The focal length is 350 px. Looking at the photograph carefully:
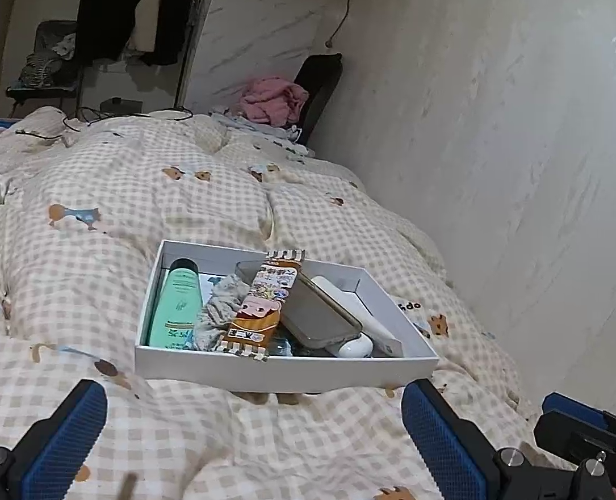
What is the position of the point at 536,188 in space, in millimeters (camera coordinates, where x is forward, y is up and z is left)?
(652, 146, -514)

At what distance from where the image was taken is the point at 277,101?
5.057 feet

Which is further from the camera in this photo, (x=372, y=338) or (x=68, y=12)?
(x=68, y=12)

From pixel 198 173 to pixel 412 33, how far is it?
107.7 centimetres

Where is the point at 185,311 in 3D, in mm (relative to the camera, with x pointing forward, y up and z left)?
(296, -55, 108)

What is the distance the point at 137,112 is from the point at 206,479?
256.5 centimetres

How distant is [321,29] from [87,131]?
1.708m

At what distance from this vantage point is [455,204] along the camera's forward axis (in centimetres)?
87.9

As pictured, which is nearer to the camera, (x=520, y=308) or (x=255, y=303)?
(x=255, y=303)

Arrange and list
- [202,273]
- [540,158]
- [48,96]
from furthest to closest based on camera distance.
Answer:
[48,96]
[540,158]
[202,273]

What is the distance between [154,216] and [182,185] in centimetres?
8.3

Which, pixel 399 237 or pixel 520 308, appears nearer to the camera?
pixel 399 237

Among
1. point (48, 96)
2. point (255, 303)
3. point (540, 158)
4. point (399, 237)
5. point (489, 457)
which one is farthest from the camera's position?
point (48, 96)

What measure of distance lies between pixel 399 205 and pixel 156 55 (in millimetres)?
1766

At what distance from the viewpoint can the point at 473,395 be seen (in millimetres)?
292

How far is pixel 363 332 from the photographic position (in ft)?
1.137

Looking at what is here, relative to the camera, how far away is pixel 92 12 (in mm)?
1526

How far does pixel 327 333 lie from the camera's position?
0.313 metres

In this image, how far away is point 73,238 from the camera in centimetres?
31.4

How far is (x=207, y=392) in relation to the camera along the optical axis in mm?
224

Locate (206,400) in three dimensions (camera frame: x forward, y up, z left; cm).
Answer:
(21.1, -10.1, 6.6)

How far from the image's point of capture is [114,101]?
1.971 meters

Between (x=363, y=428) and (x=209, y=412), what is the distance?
12.4cm
